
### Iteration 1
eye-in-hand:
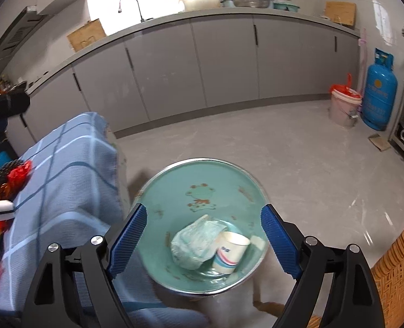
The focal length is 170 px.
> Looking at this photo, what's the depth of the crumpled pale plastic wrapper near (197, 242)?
14.0 in.
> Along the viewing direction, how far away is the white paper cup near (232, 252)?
12.7 in.
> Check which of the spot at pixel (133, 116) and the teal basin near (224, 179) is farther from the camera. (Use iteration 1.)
The spot at pixel (133, 116).
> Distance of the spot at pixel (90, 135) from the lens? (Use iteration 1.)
11.6 in.

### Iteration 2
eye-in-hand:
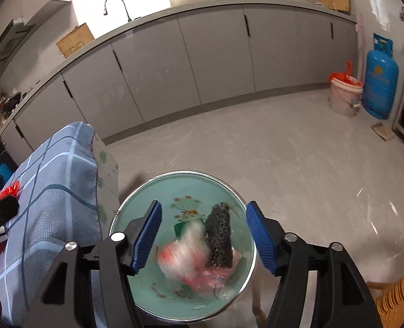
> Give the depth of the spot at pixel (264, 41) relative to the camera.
33.7 in.
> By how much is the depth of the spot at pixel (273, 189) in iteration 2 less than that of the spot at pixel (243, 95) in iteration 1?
19.3 in.
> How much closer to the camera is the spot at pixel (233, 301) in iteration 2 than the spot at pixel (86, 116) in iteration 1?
10.7 in.

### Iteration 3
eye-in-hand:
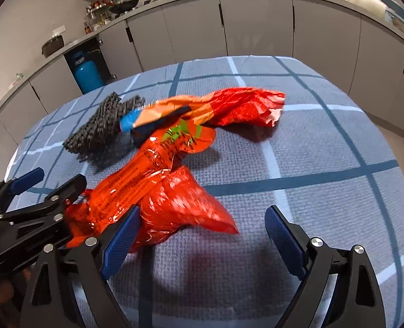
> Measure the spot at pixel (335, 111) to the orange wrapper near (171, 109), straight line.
8.1 in.
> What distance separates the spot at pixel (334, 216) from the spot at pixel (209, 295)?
4.3 in.
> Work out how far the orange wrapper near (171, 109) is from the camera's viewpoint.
6.0 in.
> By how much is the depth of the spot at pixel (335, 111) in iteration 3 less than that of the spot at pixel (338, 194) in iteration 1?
17.0 in.
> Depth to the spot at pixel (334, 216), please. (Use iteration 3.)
3.9 in.
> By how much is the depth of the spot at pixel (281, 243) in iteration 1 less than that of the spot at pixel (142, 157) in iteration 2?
37.0 in.
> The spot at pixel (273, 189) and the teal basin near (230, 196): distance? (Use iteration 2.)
20.2 in.
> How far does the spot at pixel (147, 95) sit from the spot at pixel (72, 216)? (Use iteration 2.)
39.9 in.
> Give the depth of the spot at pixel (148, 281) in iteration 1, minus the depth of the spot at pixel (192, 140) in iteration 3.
1.0 in.
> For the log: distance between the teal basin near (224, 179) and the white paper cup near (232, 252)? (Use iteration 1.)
6.3 in.
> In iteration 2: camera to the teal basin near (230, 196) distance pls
9.0 in.
